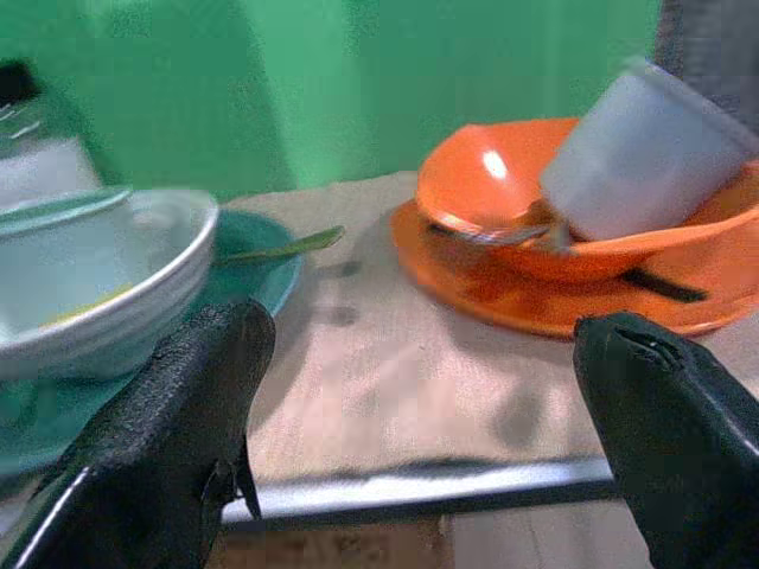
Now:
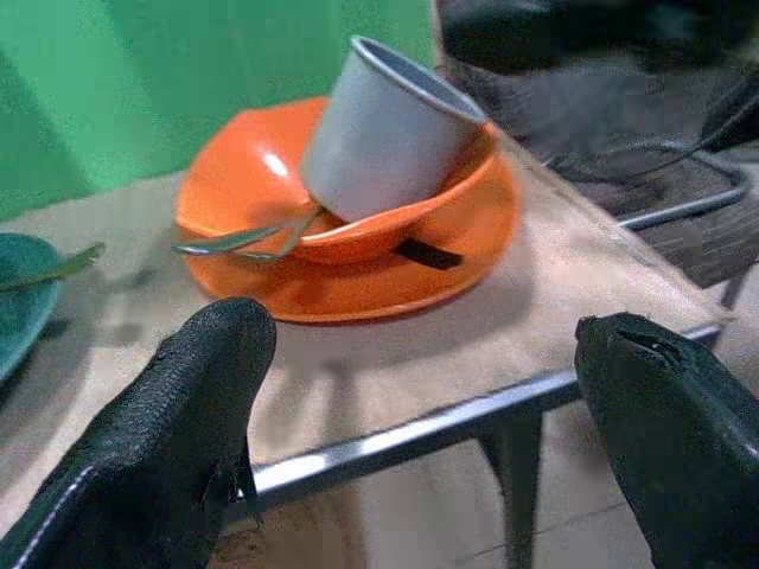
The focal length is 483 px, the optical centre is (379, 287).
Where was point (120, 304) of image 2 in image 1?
[332, 288]
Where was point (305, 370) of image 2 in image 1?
[536, 378]
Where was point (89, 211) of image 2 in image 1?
[293, 203]
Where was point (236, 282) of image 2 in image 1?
[453, 283]
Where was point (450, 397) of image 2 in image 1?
hidden
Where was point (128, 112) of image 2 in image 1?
[344, 117]
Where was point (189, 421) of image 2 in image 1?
on the gripper
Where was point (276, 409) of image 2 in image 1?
[506, 412]
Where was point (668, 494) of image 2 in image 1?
on the gripper
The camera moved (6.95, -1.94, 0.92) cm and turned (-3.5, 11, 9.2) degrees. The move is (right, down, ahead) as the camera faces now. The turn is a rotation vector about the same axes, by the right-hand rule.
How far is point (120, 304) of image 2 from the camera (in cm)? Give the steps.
Match in image 1: (332, 288)
Lens distortion: small
Without the rotation = (332, 288) rotated by (3.5, -11, -9.2) degrees = (234, 273)
Parallax in x = 234 − 120 = 114 px
Pixels from centre = 234 − 379 = -145 px
Depth = (focal length × move right − pixels from centre × move ahead) / parallax = (483 × 6.95 − (-145) × 0.92) / 114 = (3356.85 − (-133.4)) / 114 = 3490.25 / 114 = 30.6 cm
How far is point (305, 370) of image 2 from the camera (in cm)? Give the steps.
Match in image 1: (536, 378)
Lens distortion: small
Without the rotation = (536, 378) rotated by (3.5, -11, -9.2) degrees = (447, 327)
Parallax in x = 447 − 305 = 142 px
Pixels from centre = 447 − 379 = 68 px
Depth = (focal length × move right − pixels from centre × move ahead) / parallax = (483 × 6.95 − 68 × 0.92) / 142 = (3356.85 − 62.56) / 142 = 3294.29 / 142 = 23.2 cm
